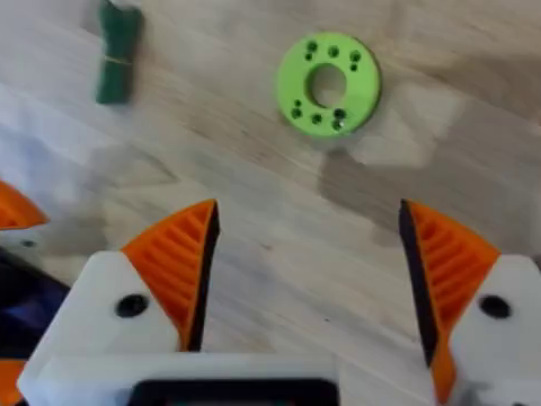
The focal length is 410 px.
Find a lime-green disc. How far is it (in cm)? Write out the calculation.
Location: (327, 49)
Edges: (329, 33), (329, 138)
Apparent size = 138 − 33 = 105 px
True size ≈ 8.7 cm
Depth = focal length × true size / apparent size = 410 × 8.7 / 105 = 34.0 cm
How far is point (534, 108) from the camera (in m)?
0.336
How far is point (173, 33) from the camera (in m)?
0.397
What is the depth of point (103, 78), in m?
0.396
